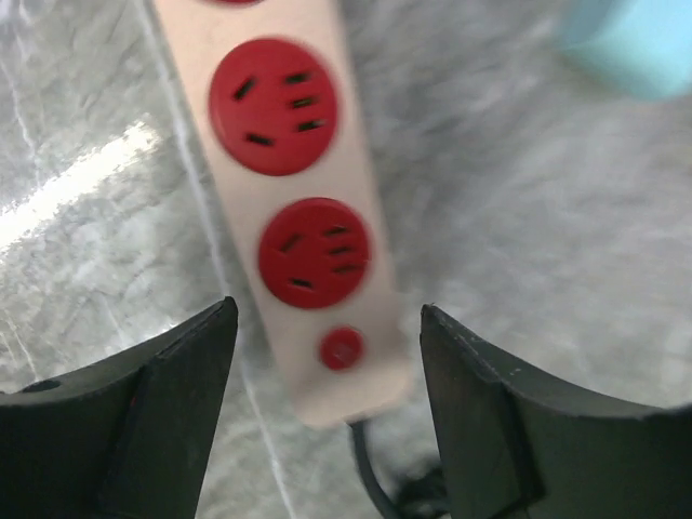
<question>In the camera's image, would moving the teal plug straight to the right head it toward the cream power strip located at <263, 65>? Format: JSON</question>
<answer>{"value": "no"}</answer>
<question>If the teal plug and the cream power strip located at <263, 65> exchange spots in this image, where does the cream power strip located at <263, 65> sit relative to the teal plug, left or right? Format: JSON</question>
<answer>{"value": "right"}</answer>
